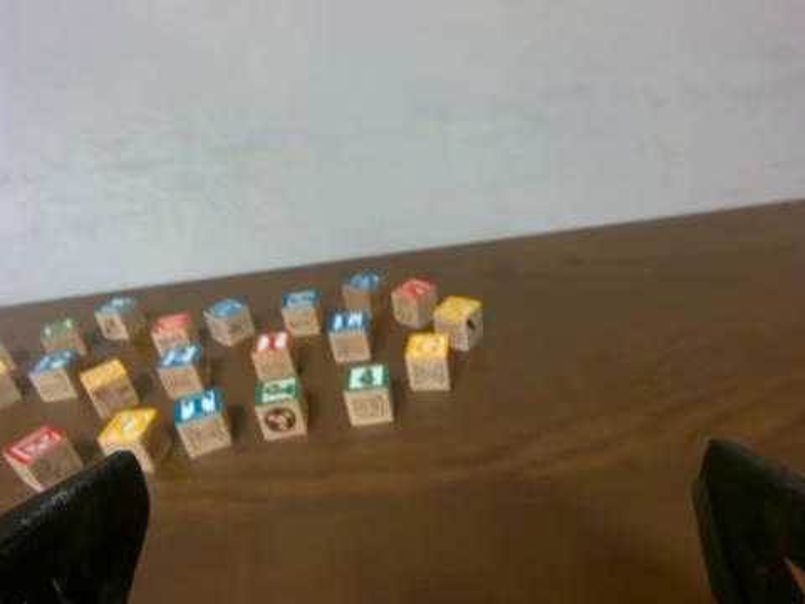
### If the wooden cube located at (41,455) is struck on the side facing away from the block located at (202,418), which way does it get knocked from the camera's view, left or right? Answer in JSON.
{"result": "right"}

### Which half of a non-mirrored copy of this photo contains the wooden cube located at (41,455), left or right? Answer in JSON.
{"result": "left"}

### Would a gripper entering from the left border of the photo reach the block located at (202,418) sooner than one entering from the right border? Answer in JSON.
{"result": "yes"}

